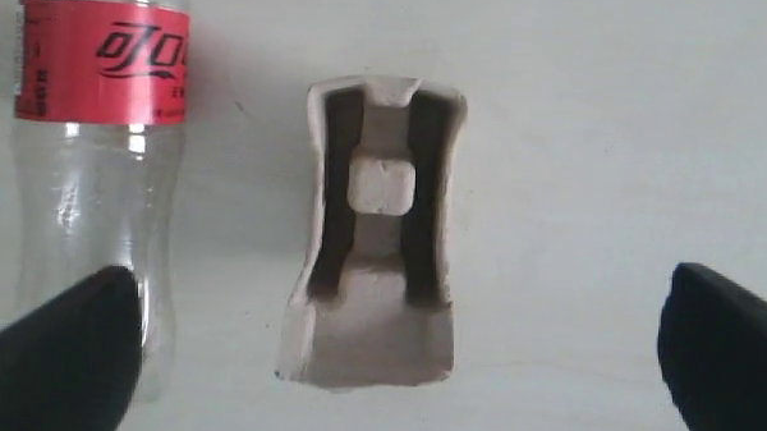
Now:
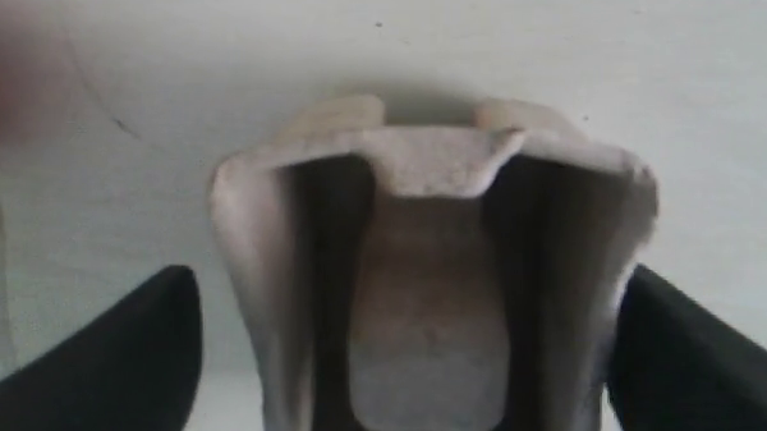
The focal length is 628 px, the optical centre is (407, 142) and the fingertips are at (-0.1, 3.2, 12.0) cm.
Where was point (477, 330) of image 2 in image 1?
[403, 164]
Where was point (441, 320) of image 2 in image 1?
[389, 159]
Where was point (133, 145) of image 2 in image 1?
[244, 117]
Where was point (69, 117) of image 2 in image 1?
[217, 102]
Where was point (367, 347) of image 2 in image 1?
[358, 166]
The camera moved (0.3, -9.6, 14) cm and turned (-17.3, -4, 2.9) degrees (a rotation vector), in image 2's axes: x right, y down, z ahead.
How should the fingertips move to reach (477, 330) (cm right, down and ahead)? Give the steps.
Match in image 1: (403, 164)
Lens distortion: small
Corrected for the turn = (403, 164) rotated by (17.3, 4, -2.9) degrees = (444, -31)
Disparity in y = -31 - 330 = -361 px
Pixels from centre = -31 - 142 = -173 px
Depth = (focal length · move down - pixels from centre · move ahead) / disparity = (628 · (-9.6) - (-173) · 14) / (-361) = (-6028.8 - (-2422)) / (-361) = -3606.8 / (-361) = 10.0 cm
Right of the camera = (x - centre x) · depth / focal length = (477 - 407) · 10.0 / 628 = 1.1 cm
Down from the camera = (y - centre y) · depth / focal length = (330 - 142) · 10.0 / 628 = 3.0 cm
From the fingertips = (right, down, depth) - fingertips = (1.1, 3.0, 10.0) - (-0.1, 3.2, 12.0) = (1.2, -0.2, -2.0) cm
Would the fingertips close on that exact spot? yes
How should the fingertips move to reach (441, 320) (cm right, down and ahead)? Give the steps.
Match in image 1: (389, 159)
Lens distortion: small
Corrected for the turn = (389, 159) rotated by (17.3, 4, -2.9) degrees = (429, -35)
Disparity in y = -35 - 320 = -355 px
Pixels from centre = -35 - 142 = -177 px
Depth = (focal length · move down - pixels from centre · move ahead) / disparity = (628 · (-9.6) - (-177) · 14) / (-355) = (-6028.8 - (-2478)) / (-355) = -3550.8 / (-355) = 10.0 cm
Right of the camera = (x - centre x) · depth / focal length = (441 - 407) · 10.0 / 628 = 0.5 cm
Down from the camera = (y - centre y) · depth / focal length = (320 - 142) · 10.0 / 628 = 2.8 cm
From the fingertips = (right, down, depth) - fingertips = (0.5, 2.8, 10.0) - (-0.1, 3.2, 12.0) = (0.6, -0.4, -2.0) cm
Would the fingertips close on that exact spot? maybe
